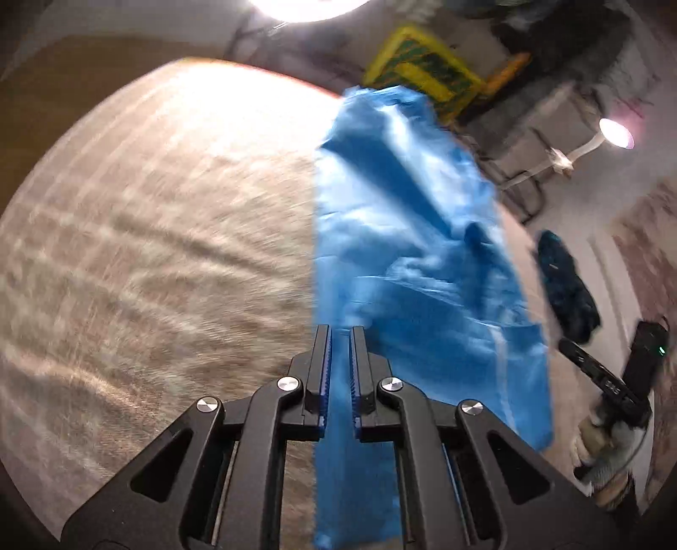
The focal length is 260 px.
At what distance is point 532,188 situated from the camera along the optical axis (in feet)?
3.647

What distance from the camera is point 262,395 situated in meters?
0.072

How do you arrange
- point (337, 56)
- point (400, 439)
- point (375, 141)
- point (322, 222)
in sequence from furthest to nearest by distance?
1. point (337, 56)
2. point (375, 141)
3. point (322, 222)
4. point (400, 439)

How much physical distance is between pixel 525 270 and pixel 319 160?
0.425m

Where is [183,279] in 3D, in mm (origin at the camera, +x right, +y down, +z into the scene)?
(-102, 6, 151)

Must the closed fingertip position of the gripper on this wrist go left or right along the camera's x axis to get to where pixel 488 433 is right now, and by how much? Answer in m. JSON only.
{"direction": "right", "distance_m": 0.043}

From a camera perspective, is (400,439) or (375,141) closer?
(400,439)

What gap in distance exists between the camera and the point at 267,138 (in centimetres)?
24.5

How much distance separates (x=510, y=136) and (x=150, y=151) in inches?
38.91

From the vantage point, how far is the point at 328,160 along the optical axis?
0.842ft

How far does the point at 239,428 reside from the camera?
0.064 metres

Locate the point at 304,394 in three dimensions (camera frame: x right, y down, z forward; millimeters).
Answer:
(-11, 40, 77)

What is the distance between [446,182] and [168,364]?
382 millimetres

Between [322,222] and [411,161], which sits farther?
[411,161]

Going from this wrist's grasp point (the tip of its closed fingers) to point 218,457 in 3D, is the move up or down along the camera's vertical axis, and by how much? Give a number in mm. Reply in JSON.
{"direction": "down", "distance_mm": 18}

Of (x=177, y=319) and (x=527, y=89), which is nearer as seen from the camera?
(x=177, y=319)

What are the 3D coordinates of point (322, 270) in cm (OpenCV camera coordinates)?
(-1.2, 0.1, 19.1)

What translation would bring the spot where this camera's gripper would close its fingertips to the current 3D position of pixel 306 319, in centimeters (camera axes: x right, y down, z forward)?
(-2.1, -0.1, 4.3)

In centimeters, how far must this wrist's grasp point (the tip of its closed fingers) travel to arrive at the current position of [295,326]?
4.7

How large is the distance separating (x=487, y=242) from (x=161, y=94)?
0.433 metres

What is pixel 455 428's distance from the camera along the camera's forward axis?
63 millimetres

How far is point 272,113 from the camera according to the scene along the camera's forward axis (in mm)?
272

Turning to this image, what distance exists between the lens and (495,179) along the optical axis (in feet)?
3.484

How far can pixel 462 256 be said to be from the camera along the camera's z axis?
24.4 centimetres

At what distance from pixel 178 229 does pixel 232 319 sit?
78mm

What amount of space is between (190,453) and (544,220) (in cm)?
194.6

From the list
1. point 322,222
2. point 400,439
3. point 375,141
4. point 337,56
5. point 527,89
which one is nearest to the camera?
point 400,439
